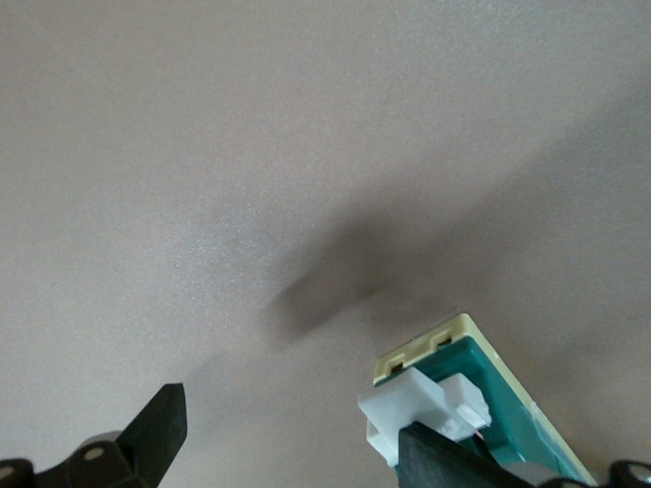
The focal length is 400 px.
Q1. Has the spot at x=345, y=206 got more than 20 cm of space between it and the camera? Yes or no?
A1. No.

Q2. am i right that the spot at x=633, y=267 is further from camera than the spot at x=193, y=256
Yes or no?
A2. No.

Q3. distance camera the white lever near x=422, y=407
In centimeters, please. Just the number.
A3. 11.9

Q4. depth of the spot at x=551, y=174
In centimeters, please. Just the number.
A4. 13.1

